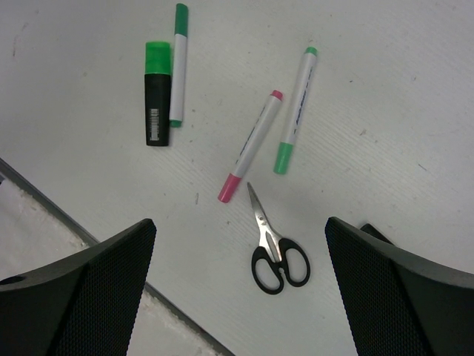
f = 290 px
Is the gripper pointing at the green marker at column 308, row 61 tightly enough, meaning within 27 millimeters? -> no
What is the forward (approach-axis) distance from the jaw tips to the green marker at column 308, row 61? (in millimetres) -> 180
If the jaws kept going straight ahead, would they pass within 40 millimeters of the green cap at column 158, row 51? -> no
